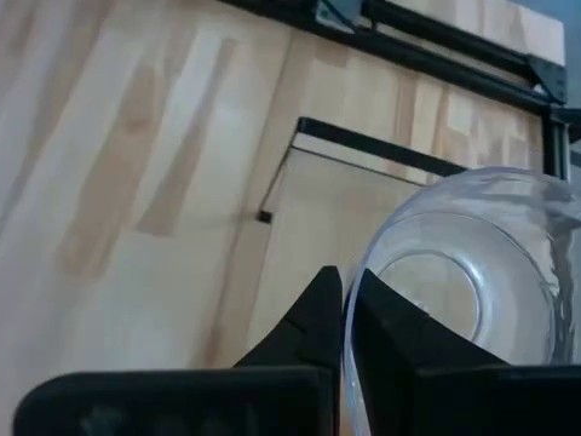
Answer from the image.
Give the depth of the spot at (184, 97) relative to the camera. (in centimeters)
About 41.2 centimeters.
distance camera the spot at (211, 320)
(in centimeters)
About 35.5 centimeters.
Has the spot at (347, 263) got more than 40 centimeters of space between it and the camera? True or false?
False.
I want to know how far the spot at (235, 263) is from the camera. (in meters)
About 0.374 meters.
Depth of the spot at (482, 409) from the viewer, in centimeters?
About 4.1 centimeters.
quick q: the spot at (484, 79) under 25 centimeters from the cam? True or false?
False.
